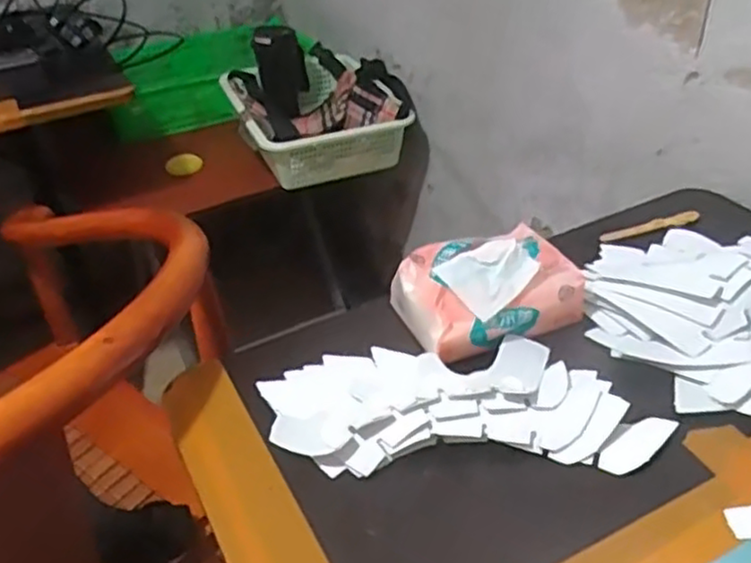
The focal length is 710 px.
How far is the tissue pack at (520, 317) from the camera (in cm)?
58.6
